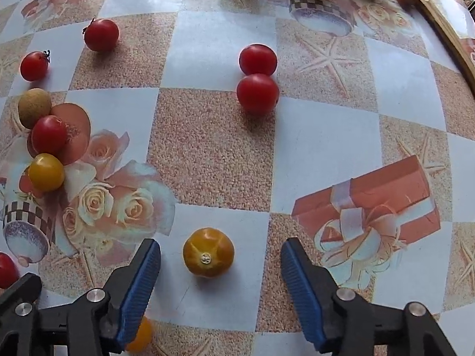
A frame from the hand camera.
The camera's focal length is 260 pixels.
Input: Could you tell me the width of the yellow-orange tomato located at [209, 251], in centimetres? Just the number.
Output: 2.2
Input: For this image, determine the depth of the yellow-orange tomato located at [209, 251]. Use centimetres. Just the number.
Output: 10.5
